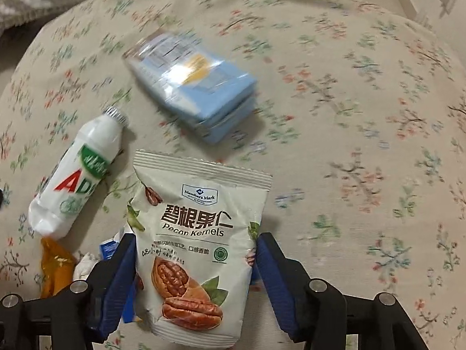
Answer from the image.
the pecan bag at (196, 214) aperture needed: 5 centimeters
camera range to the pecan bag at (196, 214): 12 centimeters
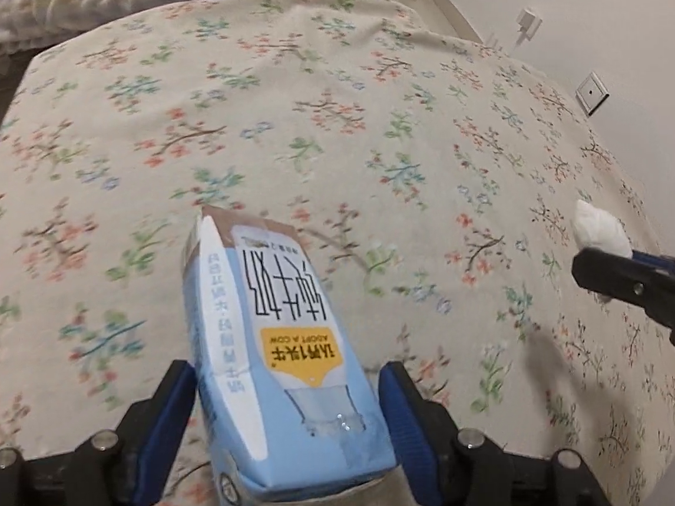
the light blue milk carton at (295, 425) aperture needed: 5 centimeters
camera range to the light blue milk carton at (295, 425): 9 centimeters
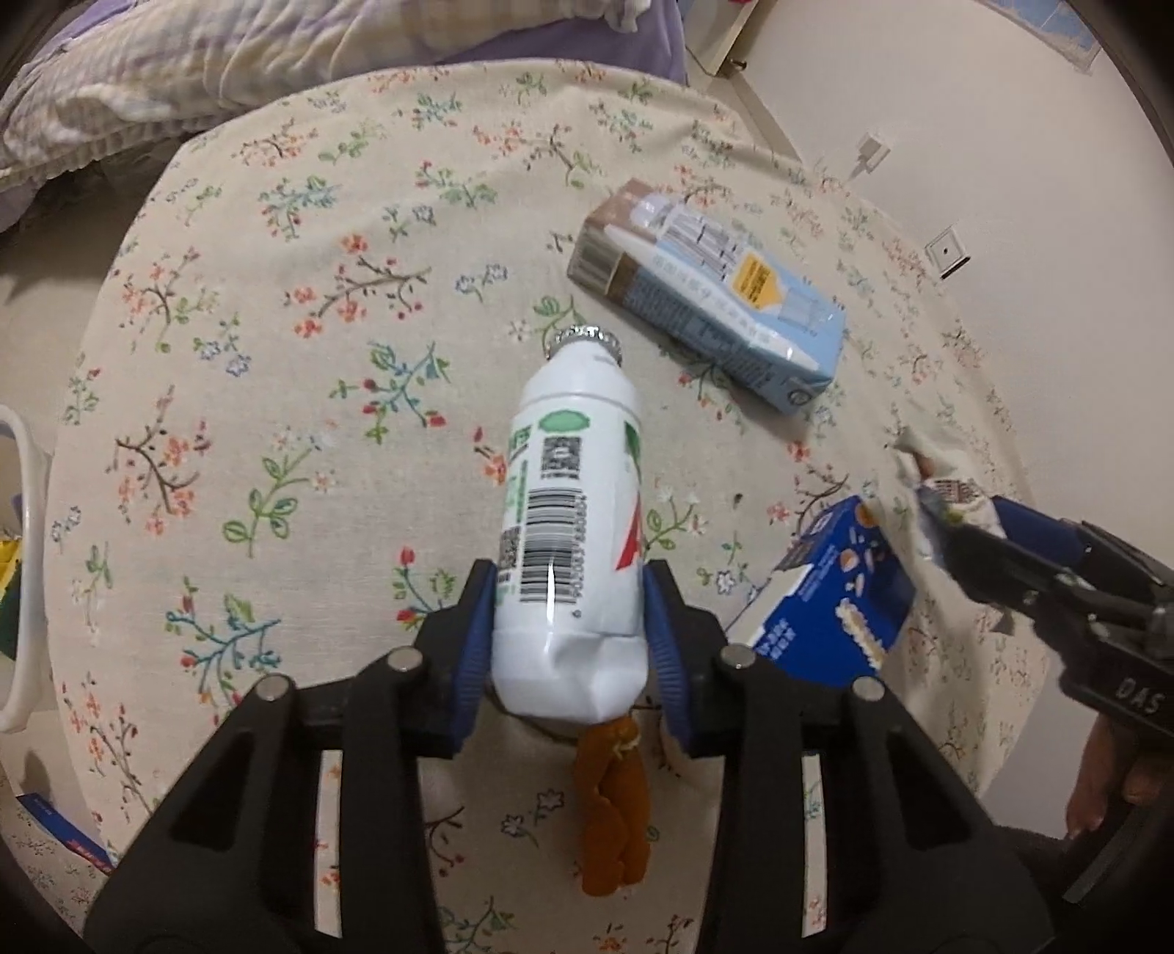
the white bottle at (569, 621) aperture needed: 3 centimeters
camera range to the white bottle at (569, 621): 9 centimeters
